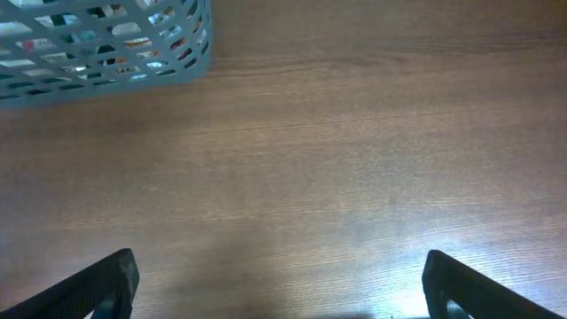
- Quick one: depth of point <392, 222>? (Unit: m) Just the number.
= 0.337
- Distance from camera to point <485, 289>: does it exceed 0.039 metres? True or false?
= true
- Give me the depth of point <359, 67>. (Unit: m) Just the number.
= 0.375
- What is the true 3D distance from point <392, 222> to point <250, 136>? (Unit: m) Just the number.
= 0.200
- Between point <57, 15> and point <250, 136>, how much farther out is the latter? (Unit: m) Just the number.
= 0.140
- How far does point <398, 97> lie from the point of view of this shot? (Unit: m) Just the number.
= 0.366
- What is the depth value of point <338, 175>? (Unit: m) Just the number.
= 0.349
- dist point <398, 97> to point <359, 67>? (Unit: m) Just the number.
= 0.063
